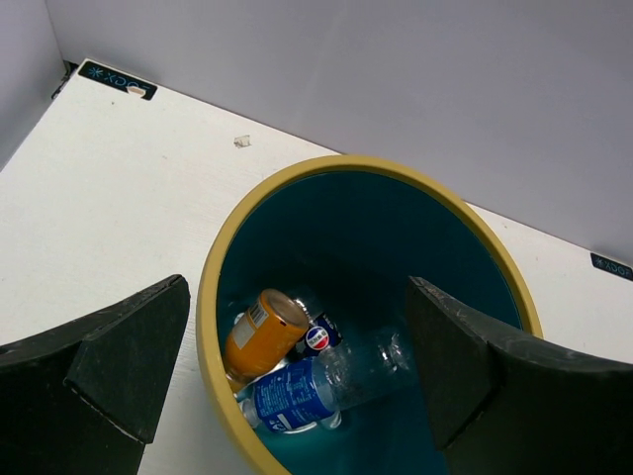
point 587,273/point 428,194 closer to camera ... point 428,194
true distance point 157,443 to point 100,275 ... 0.206m
depth separation point 157,443 to point 83,163 ... 0.112m
camera-nearest of point 28,332 and point 119,175 ... point 28,332
point 100,275 depth value ... 0.470m
